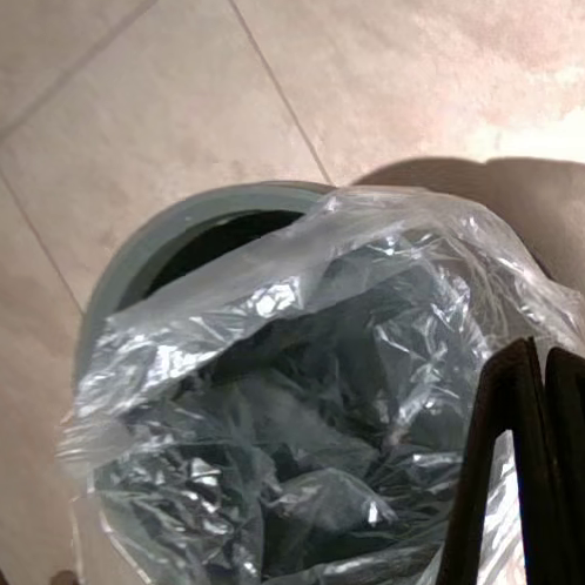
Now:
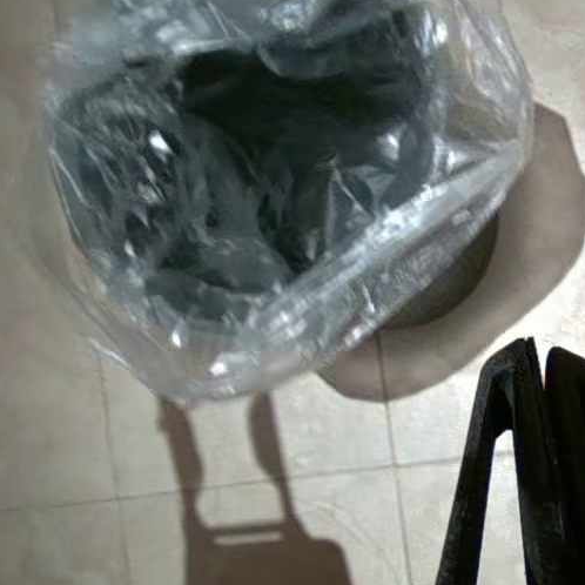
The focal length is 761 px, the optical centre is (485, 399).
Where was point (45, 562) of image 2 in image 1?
out of view
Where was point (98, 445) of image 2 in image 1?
out of view
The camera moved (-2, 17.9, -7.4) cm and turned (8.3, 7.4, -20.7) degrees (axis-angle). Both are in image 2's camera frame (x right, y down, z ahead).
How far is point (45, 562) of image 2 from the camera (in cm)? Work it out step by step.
In image 1: out of view, so can't triangulate
Depth by eye ~ 79.7 cm
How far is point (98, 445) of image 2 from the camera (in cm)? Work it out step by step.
In image 1: out of view, so can't triangulate
Depth by eye ~ 77.8 cm
